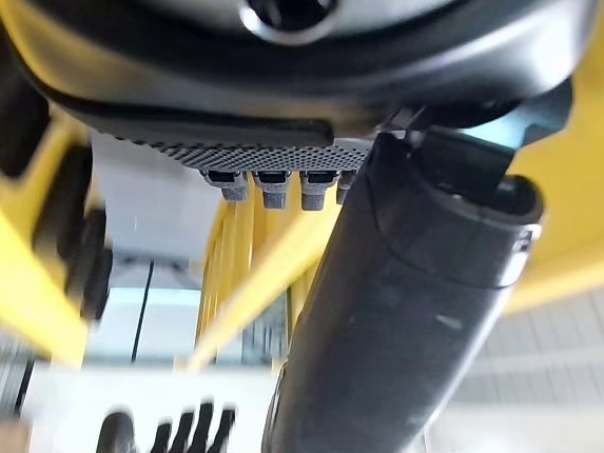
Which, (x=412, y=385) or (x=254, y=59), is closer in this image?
(x=254, y=59)

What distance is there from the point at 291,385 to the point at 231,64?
82 millimetres

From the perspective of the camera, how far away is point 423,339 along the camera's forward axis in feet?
0.231

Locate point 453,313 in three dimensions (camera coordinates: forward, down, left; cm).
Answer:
(6.7, 1.8, -3.1)

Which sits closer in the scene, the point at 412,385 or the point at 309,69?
the point at 309,69

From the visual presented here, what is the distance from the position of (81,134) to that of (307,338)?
0.832 meters

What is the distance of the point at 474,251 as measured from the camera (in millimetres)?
60

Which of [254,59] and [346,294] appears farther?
[346,294]

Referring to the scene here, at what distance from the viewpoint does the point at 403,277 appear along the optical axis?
65 mm

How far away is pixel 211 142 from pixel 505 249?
61 mm

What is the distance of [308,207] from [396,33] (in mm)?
103

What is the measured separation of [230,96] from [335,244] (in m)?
0.038

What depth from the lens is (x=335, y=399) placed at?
0.082 metres

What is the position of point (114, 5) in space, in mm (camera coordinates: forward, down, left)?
(50, -34, 29)

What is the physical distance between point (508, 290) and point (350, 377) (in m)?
0.041

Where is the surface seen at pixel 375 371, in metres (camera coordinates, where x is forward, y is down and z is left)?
(0.077, 0.035, -0.018)

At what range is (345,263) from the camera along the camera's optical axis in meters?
0.070

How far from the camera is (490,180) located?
5.7 centimetres

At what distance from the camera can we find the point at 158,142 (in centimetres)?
6.9

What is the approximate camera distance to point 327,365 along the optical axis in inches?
3.13

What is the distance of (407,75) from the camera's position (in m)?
0.048
